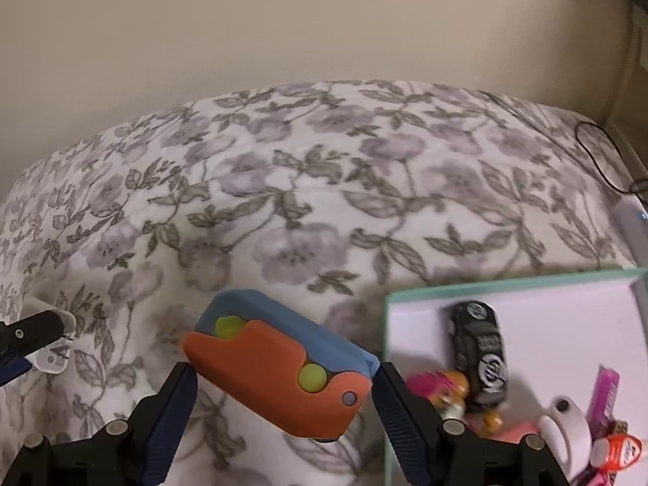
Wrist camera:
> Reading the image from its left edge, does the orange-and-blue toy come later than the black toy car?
no
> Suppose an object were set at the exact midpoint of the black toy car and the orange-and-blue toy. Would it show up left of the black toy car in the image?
yes
